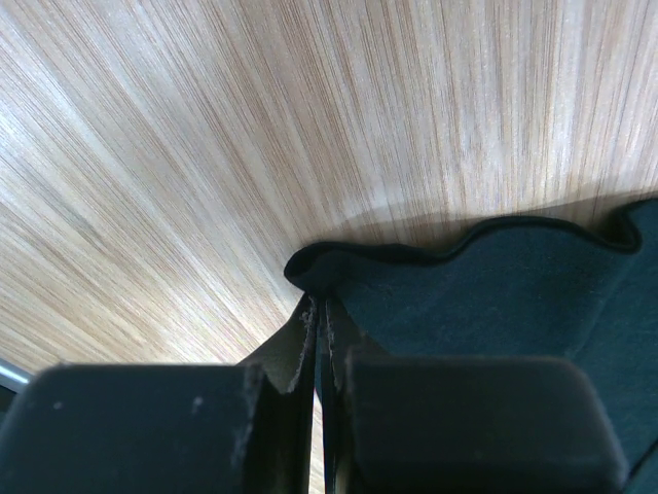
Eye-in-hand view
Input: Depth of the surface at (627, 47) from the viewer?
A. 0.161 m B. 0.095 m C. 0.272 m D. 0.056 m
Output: B. 0.095 m
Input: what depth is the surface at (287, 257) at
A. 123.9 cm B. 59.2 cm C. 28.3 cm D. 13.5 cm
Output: D. 13.5 cm
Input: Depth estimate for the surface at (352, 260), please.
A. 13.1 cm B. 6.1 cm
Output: A. 13.1 cm
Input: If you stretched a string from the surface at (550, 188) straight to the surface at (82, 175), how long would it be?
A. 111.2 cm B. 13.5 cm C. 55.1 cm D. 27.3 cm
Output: B. 13.5 cm
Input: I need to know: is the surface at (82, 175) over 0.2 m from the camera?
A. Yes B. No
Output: B. No
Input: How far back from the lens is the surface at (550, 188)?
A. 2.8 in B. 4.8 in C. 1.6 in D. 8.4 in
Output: B. 4.8 in
